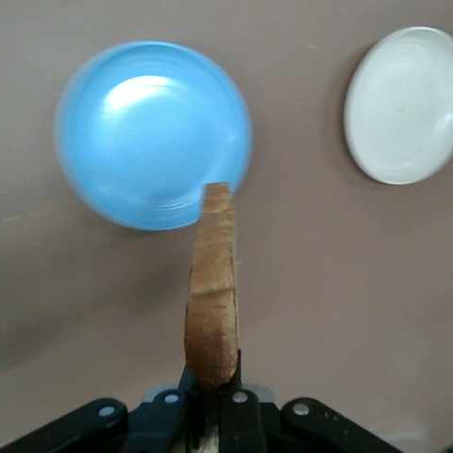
### how wide the bread slice is?
2 cm

### What's the depth to the bread slice?
a. 14 cm
b. 8 cm
a. 14 cm

